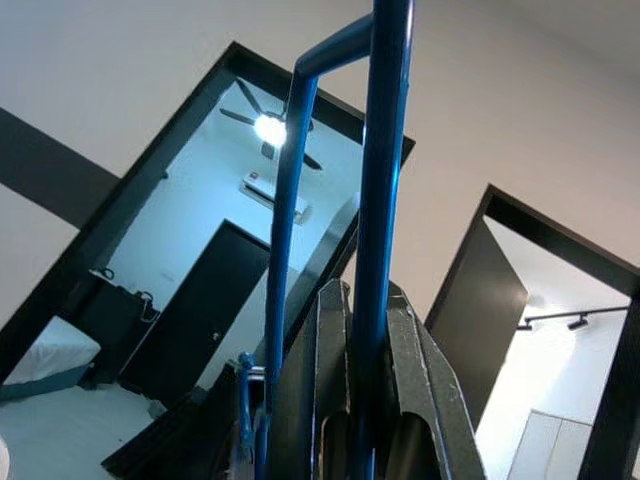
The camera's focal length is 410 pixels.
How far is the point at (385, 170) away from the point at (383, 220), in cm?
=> Around 0.9 cm.
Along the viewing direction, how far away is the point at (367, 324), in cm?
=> Around 7.5 cm.
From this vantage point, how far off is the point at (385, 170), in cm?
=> Around 6.8 cm.
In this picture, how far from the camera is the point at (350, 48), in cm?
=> Around 9.0 cm.
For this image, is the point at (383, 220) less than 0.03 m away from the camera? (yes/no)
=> No.
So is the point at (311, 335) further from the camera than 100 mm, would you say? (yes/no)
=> No.
